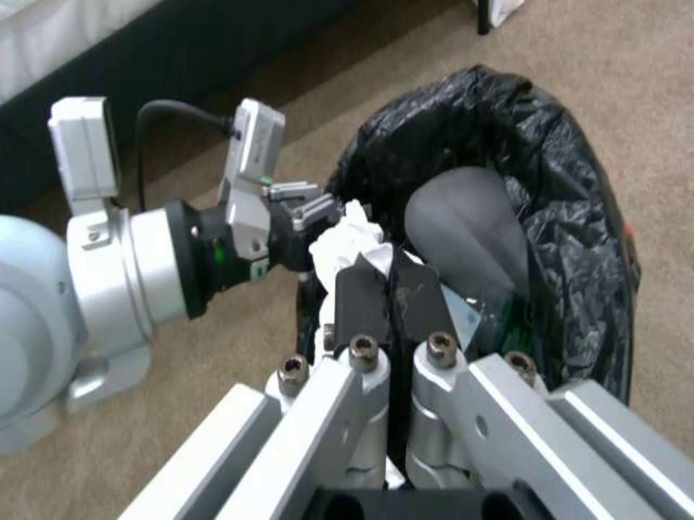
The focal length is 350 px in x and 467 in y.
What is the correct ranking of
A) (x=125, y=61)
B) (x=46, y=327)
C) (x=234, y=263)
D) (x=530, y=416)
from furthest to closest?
(x=125, y=61) > (x=234, y=263) > (x=46, y=327) > (x=530, y=416)

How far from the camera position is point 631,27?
0.697m

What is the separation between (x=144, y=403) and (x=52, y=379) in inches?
21.96

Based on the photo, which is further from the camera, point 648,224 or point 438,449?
point 648,224

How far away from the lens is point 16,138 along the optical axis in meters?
0.679

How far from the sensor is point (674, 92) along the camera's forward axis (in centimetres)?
61.6

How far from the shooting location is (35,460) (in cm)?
73.5

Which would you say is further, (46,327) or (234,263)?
(234,263)

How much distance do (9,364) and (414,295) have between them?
23.5 cm

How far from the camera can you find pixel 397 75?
33.61 inches

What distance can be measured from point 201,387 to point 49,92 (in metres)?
0.494

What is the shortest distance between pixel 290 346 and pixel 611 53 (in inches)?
29.74

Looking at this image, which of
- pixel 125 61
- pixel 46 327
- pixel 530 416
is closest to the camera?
pixel 530 416

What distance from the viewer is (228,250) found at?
26.8 centimetres

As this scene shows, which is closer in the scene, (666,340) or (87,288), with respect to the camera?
(87,288)

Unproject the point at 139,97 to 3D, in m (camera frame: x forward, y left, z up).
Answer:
(0.681, 0.403, 0.233)

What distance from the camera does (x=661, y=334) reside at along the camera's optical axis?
19.04 inches

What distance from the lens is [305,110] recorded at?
91.0 centimetres

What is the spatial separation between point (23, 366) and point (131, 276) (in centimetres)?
6.6

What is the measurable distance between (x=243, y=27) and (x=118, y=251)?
542 millimetres

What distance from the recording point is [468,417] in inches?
3.09

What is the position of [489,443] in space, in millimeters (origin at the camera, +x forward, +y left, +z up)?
(73, -29, -29)

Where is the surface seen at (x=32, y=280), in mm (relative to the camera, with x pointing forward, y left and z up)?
(205, 185, -10)
